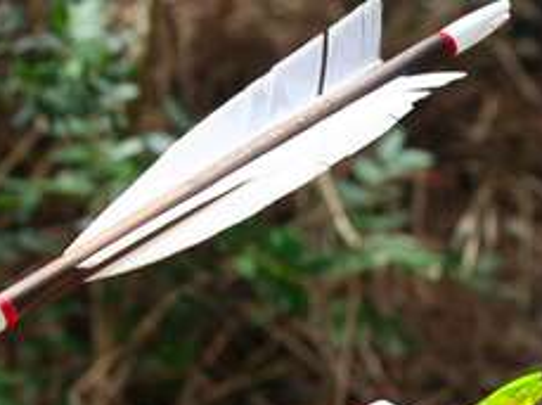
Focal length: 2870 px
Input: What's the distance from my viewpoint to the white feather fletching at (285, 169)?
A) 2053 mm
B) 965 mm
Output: B) 965 mm
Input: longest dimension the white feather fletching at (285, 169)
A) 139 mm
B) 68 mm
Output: A) 139 mm
